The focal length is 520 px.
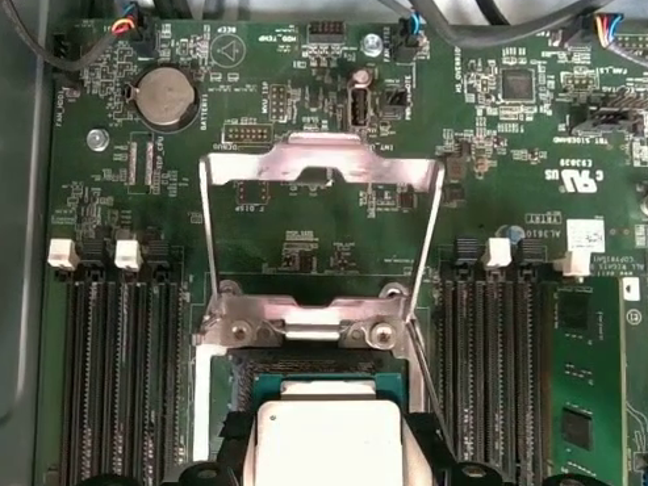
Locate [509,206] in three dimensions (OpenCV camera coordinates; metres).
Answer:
(0.063, -0.012, 0.182)

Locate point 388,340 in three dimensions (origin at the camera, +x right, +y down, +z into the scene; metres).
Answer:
(0.020, 0.031, 0.169)

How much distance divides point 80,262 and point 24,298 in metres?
0.023

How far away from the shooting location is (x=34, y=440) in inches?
6.65

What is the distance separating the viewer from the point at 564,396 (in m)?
0.166

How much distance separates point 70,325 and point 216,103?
0.089 metres

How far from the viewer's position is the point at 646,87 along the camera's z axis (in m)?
0.188

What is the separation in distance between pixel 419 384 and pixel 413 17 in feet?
0.387

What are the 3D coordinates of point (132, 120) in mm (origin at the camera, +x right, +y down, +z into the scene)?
(-66, -43, 176)

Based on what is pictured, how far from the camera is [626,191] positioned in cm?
18.5

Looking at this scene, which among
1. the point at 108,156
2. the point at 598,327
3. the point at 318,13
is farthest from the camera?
the point at 318,13

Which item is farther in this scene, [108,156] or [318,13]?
[318,13]

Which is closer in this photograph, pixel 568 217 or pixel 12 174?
pixel 12 174

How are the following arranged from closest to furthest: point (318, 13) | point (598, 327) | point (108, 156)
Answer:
point (598, 327) → point (108, 156) → point (318, 13)

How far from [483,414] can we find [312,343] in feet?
0.201

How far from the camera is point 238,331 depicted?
0.552 feet

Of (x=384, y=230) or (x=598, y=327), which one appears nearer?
(x=598, y=327)

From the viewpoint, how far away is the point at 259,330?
168 mm

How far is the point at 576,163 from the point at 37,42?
0.180 m

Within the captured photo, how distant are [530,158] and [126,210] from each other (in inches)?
5.52

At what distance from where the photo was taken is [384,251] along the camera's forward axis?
0.585 ft

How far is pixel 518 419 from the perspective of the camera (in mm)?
174

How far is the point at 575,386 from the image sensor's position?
16.2 cm
